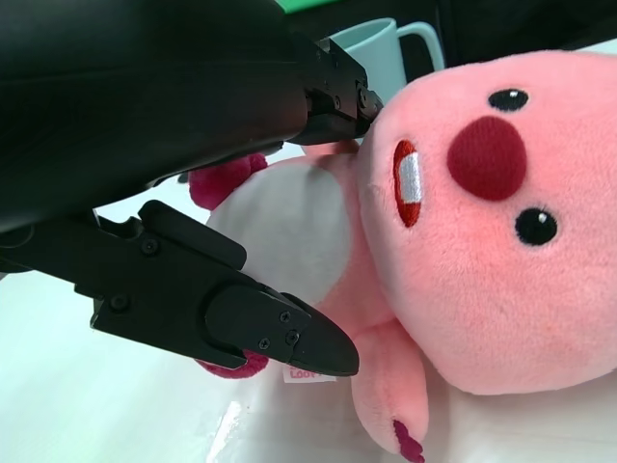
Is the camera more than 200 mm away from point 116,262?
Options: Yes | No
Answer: No
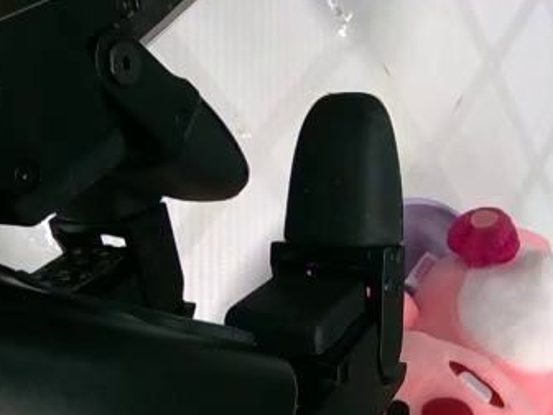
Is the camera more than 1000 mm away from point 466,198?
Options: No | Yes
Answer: No
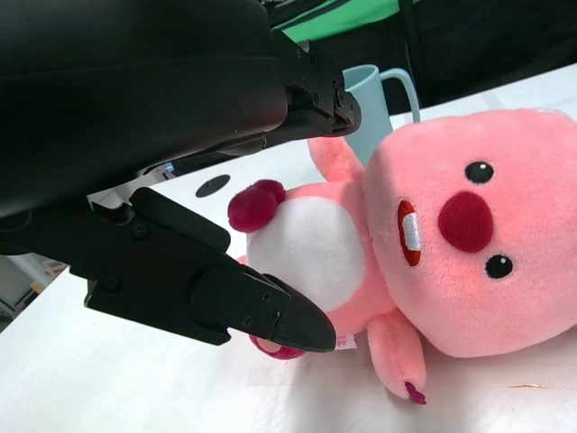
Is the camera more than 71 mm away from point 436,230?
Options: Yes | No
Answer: Yes
